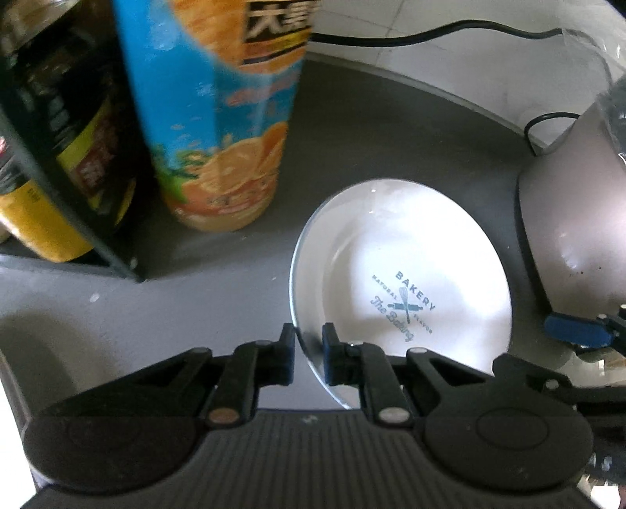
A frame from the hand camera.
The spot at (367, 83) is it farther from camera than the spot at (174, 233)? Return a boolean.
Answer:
true
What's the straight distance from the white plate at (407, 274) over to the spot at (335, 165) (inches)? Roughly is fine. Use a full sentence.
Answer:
Measured in 3D, the distance from the white plate at (407, 274) to the spot at (335, 165) is 5 in.
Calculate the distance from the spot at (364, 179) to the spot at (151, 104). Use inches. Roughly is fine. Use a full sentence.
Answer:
Taking depth into account, the spot at (364, 179) and the spot at (151, 104) are 9 in apart.
